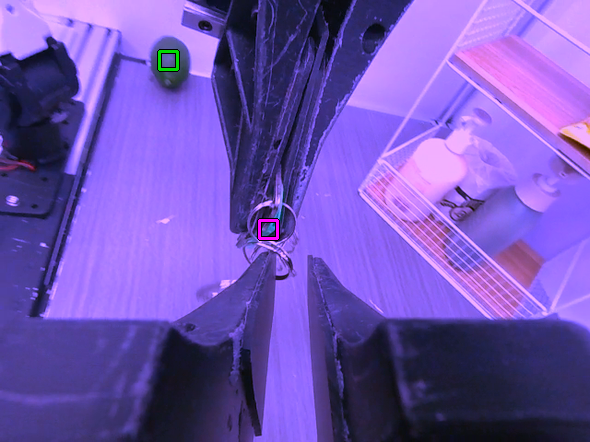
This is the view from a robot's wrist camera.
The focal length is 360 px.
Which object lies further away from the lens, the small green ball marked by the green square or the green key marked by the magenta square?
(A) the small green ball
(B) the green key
A
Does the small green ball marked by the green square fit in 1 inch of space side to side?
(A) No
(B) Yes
A
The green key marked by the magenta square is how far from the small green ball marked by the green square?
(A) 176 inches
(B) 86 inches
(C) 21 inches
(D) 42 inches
C
